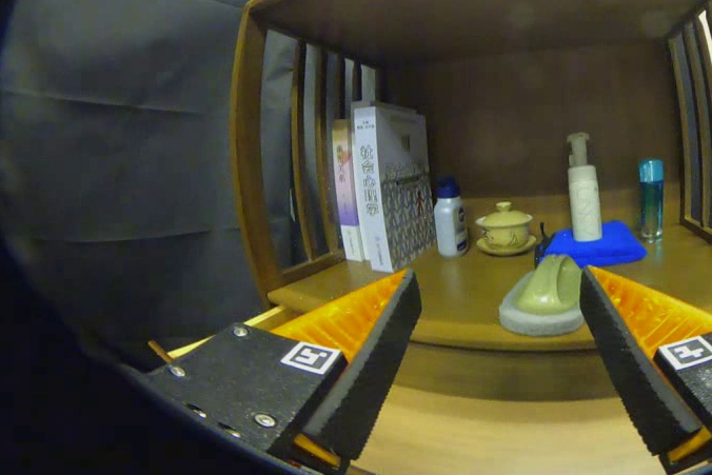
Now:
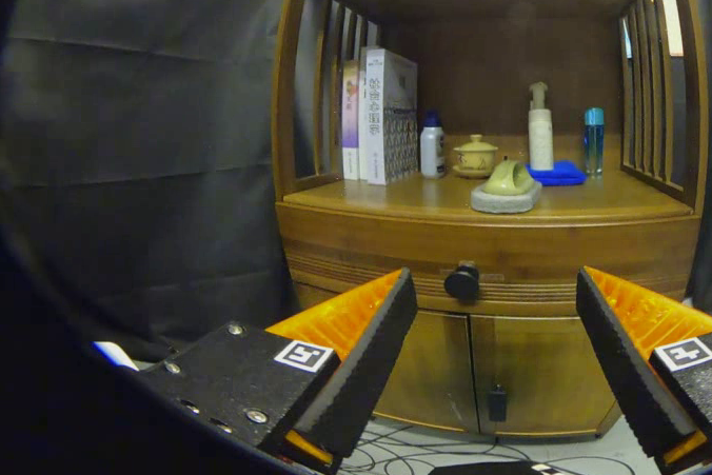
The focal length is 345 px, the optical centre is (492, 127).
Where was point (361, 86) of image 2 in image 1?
[354, 154]
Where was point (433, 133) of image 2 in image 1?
[449, 205]
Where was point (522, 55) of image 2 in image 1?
[554, 97]
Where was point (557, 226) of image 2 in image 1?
hidden
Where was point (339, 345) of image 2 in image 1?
on the gripper
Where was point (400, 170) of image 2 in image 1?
[413, 249]
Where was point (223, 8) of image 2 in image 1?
[213, 53]
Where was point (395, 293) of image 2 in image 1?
on the gripper
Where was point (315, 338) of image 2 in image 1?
on the gripper
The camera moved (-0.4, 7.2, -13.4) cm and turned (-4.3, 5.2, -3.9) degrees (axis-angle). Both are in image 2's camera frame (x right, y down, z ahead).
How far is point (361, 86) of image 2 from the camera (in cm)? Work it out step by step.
In image 1: (354, 154)
Lens distortion: too large to triangulate
Depth ≈ 55.2 cm
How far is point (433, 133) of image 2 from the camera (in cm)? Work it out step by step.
In image 1: (449, 205)
Lens distortion: too large to triangulate
Depth ≈ 59.9 cm
